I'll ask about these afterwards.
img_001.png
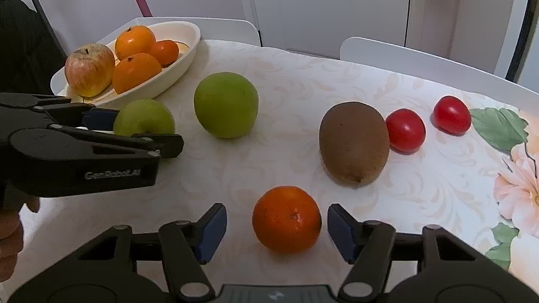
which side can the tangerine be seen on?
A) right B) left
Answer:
B) left
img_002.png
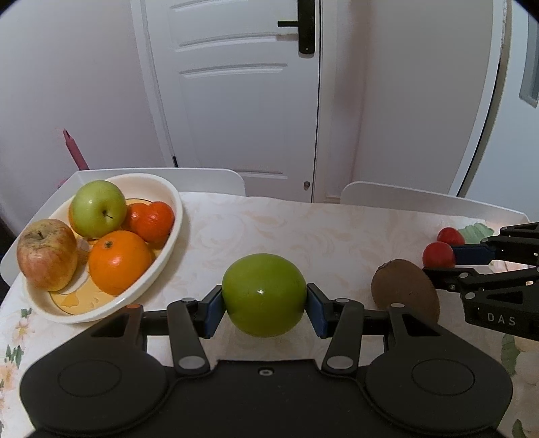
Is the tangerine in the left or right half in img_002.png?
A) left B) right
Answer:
A) left
